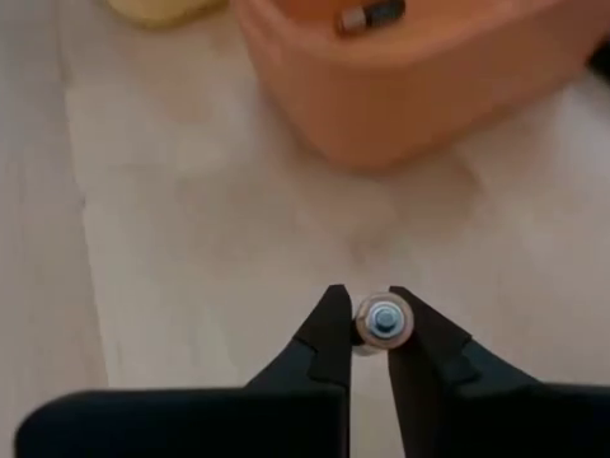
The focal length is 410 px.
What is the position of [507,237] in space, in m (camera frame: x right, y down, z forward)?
(0.091, 0.004, 0.179)

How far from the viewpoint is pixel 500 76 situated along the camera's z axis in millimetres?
184

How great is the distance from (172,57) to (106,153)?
0.258 feet

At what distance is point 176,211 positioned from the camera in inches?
7.80

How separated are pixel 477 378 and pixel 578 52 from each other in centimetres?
20.6

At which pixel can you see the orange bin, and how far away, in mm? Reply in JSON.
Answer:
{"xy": [431, 76], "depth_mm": 160}

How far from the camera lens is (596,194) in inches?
7.38

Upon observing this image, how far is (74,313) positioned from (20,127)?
0.123m

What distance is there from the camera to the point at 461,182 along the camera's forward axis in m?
0.196

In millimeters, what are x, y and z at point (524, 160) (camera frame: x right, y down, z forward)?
(110, -34, 201)

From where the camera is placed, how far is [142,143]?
0.222m

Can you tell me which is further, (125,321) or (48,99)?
(48,99)

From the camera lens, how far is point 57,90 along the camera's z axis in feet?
0.814

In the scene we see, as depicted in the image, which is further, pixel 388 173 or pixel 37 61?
pixel 37 61

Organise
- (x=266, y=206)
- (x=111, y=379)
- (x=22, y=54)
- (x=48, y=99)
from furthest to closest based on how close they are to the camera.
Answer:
(x=22, y=54) > (x=48, y=99) > (x=266, y=206) > (x=111, y=379)

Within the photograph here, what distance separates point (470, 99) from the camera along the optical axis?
0.188m

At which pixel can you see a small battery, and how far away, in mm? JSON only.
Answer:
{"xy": [380, 322], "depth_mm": 86}

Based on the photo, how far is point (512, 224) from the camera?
18.2 cm

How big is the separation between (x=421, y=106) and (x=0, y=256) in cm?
19.7
